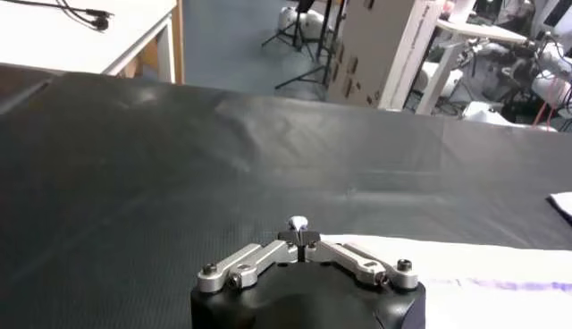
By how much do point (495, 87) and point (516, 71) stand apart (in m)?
1.472

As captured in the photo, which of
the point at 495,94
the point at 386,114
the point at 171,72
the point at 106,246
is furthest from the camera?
the point at 495,94

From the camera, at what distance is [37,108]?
0.314 meters

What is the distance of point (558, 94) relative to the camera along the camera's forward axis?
160.0 cm

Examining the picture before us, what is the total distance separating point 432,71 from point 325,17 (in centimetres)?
119.4

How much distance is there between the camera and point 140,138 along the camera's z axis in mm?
304

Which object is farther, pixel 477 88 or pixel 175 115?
pixel 477 88

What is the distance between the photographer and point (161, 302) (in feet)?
0.600

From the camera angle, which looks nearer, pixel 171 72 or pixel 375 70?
pixel 171 72

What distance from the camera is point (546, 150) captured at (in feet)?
1.416

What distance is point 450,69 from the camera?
4.429ft

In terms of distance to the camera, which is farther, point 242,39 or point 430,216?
point 242,39

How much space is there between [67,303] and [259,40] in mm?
3383

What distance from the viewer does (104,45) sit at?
48.8cm

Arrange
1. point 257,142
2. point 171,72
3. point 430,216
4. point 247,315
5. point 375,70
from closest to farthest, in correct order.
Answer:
1. point 247,315
2. point 430,216
3. point 257,142
4. point 171,72
5. point 375,70

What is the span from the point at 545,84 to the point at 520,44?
0.482 m

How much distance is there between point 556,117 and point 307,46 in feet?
7.600

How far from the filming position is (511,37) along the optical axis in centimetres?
115.6

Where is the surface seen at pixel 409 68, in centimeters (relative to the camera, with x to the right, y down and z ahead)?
(47.6, -37.5, 112.8)

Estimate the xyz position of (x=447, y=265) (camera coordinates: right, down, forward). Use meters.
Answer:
(0.130, 0.080, 0.236)

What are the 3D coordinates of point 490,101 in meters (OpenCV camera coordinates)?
(1.990, -0.627, 2.842)

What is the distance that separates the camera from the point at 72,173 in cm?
25.2

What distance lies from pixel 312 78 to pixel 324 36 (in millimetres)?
905
